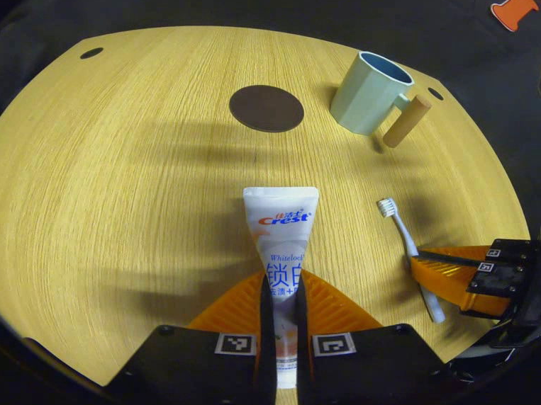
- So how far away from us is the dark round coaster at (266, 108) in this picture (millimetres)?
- Around 264 millimetres
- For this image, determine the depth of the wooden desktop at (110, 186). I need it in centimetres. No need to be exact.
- Around 17 centimetres
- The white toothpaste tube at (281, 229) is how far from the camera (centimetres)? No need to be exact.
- Around 13 centimetres
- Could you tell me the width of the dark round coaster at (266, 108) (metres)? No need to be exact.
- Around 0.09 metres
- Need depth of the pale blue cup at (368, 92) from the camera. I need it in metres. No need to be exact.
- Around 0.23 metres
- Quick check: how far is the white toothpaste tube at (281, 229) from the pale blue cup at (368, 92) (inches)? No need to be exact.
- Around 8 inches
